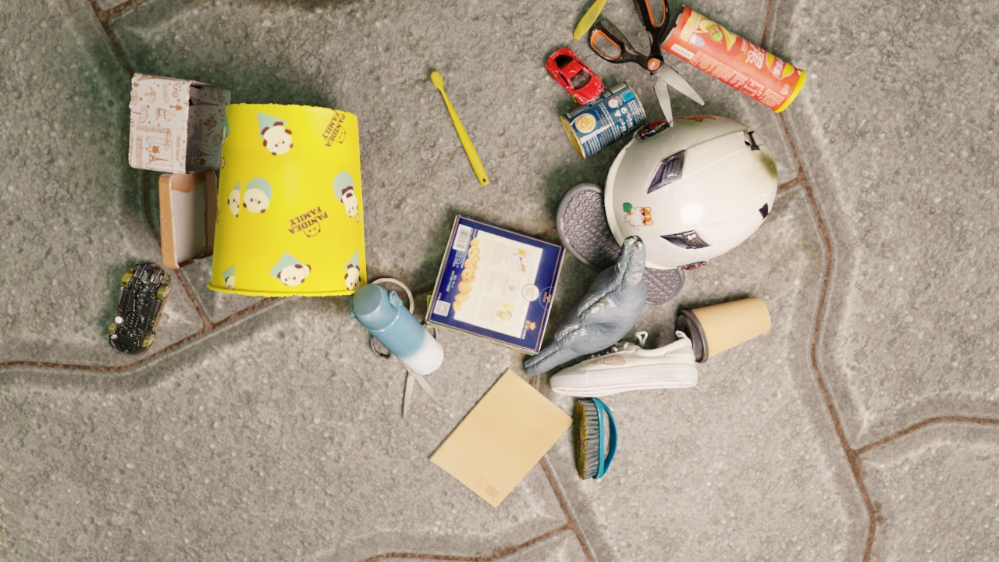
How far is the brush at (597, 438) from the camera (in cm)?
120.8
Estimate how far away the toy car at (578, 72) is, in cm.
107.8
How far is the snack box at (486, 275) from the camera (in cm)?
111.9
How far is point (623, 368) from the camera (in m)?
1.105
